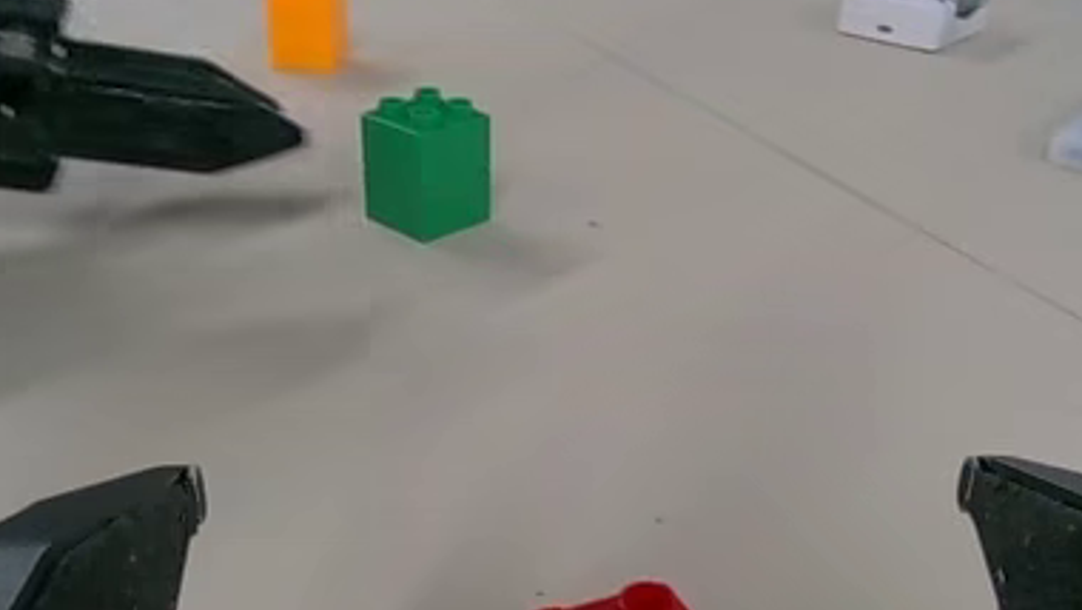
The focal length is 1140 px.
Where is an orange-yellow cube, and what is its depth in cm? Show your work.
Location: (308, 4)
Opposite edges: (269, 21), (345, 21)
Span in pixels = 345 - 269 = 76 px
Actual span: about 3.6 cm
Depth = focal length * actual span / span in pixels = 1140 * 3.6 / 76 = 54.0 cm
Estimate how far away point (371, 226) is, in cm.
39.2
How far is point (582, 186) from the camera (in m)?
0.429
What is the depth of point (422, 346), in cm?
32.3
